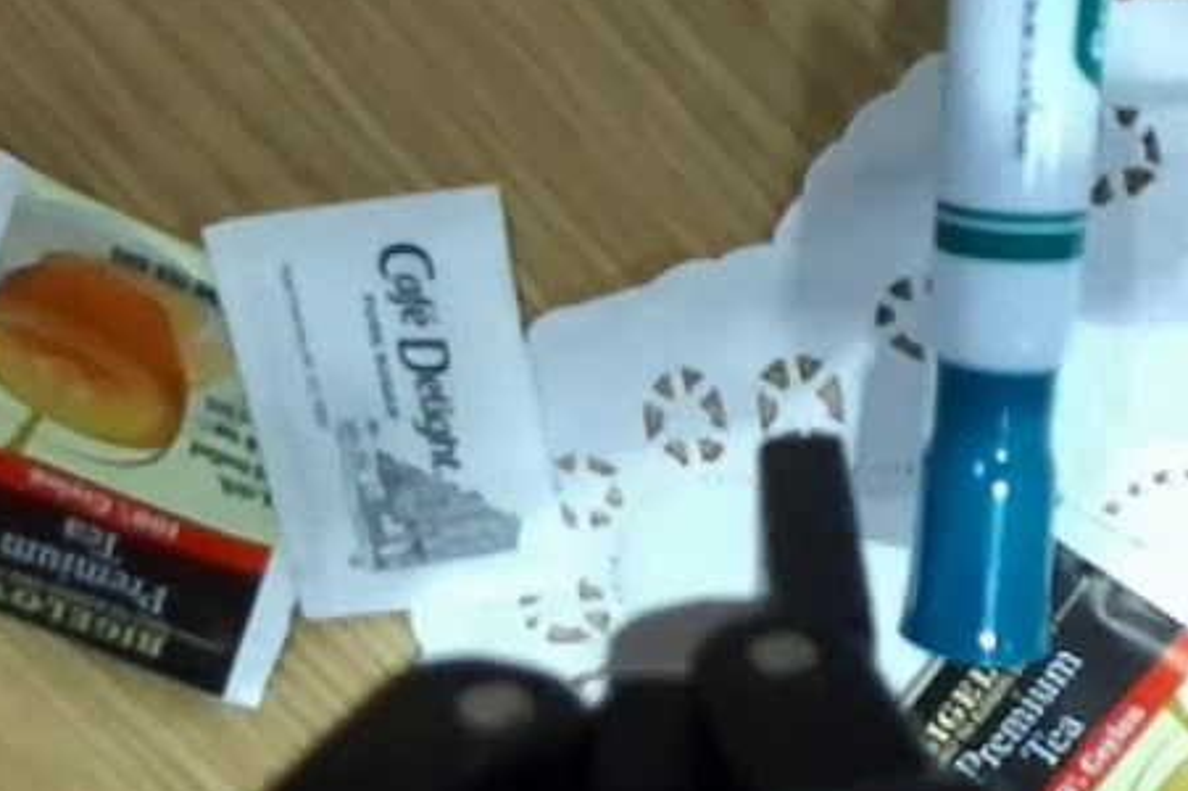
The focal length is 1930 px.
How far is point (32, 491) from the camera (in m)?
0.264
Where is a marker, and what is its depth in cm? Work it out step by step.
Pixel: (1028, 1)
Edges: (943, 48), (1103, 64)
Apparent span = √((1103 - 943)² + (64 - 48)²) = 161 px
True span ≈ 1.8 cm
Distance from the camera = focal length · true span / apparent span = 1930 · 1.8 / 161 = 21.6 cm
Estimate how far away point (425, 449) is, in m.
0.257
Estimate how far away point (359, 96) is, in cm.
24.4
